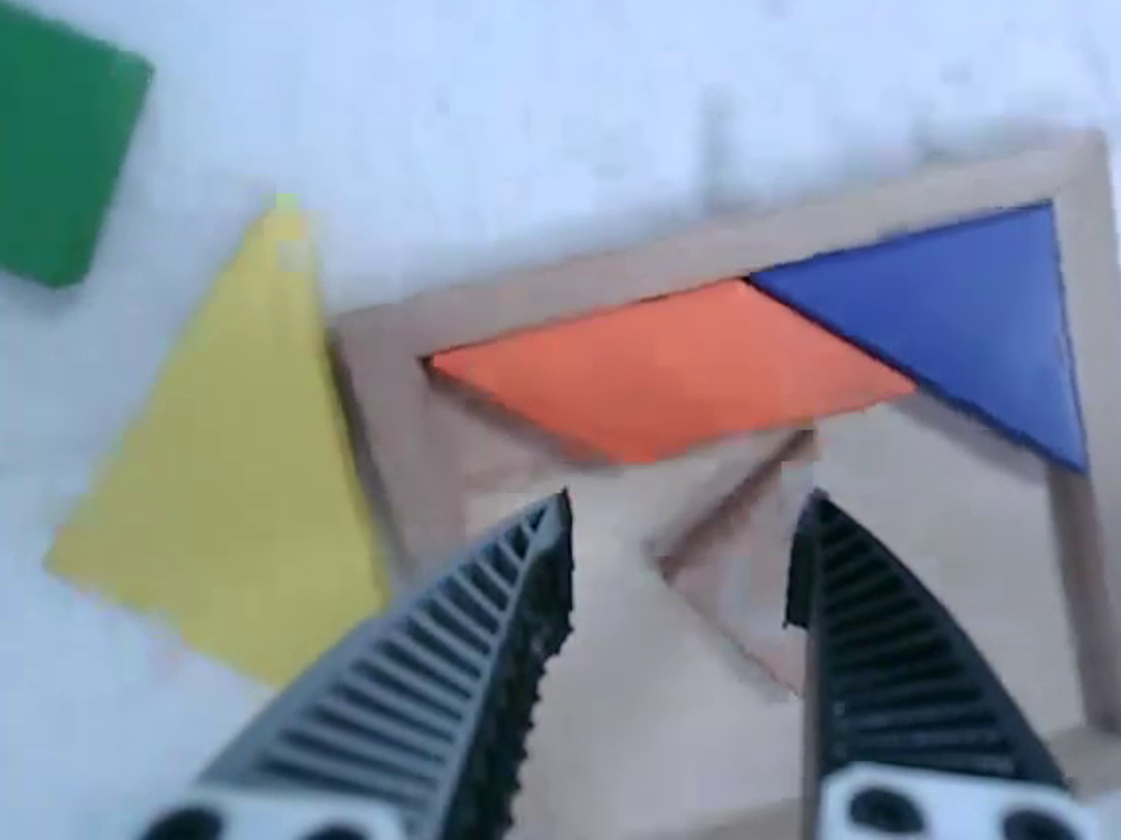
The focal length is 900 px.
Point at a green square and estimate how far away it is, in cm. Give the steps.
Pixel: (52, 139)
Edge pixels: (72, 28), (72, 282)
Span in pixels = 282 - 28 = 254 px
Real span ≈ 3.5 cm
Depth = focal length * real span / span in pixels = 900 * 3.5 / 254 = 12.4 cm
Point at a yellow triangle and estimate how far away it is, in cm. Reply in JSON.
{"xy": [239, 466], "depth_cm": 13.4}
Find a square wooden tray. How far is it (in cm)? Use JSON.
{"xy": [389, 436], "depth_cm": 13.6}
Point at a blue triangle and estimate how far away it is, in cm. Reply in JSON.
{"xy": [964, 316], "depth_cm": 13.4}
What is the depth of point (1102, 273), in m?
0.135
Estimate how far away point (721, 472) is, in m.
0.143
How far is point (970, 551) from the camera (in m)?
0.148
